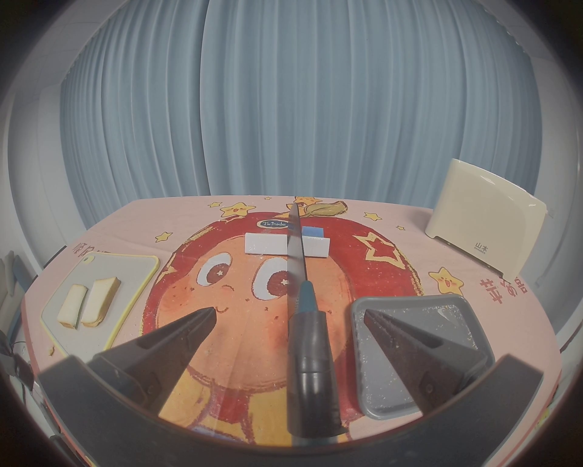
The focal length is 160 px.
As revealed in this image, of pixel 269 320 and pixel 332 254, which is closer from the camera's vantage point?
pixel 269 320

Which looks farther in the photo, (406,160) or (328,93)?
(406,160)

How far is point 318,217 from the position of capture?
321 mm

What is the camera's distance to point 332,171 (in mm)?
840

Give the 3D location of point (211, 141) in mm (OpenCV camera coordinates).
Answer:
(-457, -528, 764)

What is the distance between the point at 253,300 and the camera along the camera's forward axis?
0.516ft

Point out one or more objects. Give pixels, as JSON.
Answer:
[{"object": "grey tray", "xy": [385, 375]}]

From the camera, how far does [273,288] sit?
0.171 m

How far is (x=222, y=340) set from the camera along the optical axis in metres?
0.118

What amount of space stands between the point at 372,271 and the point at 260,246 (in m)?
0.153

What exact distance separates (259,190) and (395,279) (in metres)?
0.930

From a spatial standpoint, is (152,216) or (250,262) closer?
(250,262)

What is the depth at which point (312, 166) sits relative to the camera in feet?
2.739

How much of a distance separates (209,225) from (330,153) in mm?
752

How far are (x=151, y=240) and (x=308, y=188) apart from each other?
2.662 feet

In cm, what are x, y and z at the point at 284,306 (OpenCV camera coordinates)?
(-0.8, 7.4, 15.3)

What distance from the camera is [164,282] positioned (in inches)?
6.57

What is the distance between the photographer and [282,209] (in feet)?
1.153
